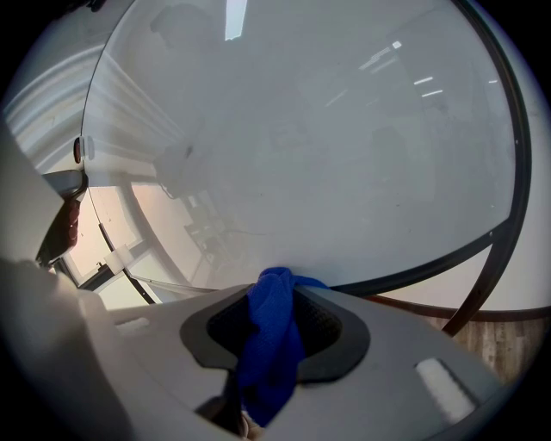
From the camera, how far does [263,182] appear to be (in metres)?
0.080

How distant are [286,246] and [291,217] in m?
0.024

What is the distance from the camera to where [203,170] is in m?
0.087

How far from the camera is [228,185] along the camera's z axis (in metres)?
0.087

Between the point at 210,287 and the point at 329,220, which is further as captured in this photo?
the point at 210,287

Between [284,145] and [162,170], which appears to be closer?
[284,145]

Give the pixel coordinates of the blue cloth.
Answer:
(270, 344)

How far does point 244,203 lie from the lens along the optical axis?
0.090 metres

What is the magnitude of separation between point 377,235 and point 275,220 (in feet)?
0.234

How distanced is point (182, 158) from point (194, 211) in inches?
1.84

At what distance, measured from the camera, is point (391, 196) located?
0.211 ft

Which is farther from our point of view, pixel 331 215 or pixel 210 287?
pixel 210 287

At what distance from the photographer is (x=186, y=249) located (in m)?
0.132

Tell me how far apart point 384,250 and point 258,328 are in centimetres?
10.5

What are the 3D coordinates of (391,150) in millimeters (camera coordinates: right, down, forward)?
(64, -38, 54)

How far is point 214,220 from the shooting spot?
10.2 centimetres

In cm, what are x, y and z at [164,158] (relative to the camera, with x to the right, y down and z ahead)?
(-10.4, -5.4, 9.0)

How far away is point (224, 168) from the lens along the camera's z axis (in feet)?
0.270
